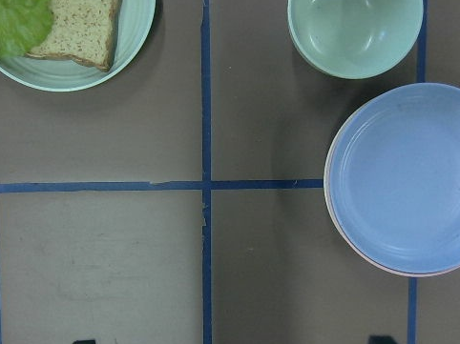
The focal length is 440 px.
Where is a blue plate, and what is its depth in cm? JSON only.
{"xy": [412, 171], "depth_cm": 50.3}
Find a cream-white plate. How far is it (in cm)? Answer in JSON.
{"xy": [47, 75], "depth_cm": 47.9}
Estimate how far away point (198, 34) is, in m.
0.49
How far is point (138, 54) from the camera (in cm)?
49.1
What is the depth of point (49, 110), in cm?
49.2
